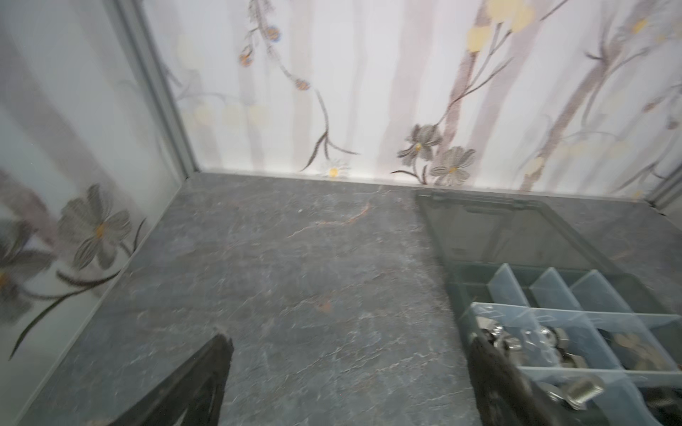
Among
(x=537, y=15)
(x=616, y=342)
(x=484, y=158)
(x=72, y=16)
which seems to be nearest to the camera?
(x=72, y=16)

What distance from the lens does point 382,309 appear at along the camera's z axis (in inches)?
13.27

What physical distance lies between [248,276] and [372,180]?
340 millimetres

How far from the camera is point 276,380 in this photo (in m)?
0.27

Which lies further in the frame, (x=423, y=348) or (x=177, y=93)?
(x=177, y=93)

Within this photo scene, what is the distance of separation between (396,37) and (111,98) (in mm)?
450

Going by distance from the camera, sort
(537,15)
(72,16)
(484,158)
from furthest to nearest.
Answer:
1. (484,158)
2. (537,15)
3. (72,16)

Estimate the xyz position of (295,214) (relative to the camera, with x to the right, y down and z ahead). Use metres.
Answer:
(-0.099, 0.008, 0.444)

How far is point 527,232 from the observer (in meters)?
0.48

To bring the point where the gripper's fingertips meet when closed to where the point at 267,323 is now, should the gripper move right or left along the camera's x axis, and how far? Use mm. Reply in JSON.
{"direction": "left", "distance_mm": 104}

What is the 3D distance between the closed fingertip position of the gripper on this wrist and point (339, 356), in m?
0.23

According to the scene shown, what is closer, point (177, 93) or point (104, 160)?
point (104, 160)

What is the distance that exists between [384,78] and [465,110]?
18.7cm

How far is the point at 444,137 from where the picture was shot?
530mm

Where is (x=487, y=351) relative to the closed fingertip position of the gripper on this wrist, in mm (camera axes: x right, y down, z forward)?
(49, -4, -11)

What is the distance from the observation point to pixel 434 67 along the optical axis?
441 mm

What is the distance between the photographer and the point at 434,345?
1.024 ft

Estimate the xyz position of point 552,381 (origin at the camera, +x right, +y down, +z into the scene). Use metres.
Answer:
(0.233, 0.185, 0.273)

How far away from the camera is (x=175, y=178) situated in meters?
0.49

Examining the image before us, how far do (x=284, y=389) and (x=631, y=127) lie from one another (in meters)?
0.85

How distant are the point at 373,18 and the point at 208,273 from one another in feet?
1.49

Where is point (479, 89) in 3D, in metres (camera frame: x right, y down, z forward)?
(0.258, -0.222, 0.470)

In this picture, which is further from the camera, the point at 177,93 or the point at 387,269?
the point at 177,93

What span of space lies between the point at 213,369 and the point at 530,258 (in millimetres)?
519

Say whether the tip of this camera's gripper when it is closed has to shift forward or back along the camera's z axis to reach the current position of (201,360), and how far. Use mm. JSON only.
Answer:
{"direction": "back", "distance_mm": 19}

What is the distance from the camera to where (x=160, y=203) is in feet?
1.49

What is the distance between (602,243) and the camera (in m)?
0.49
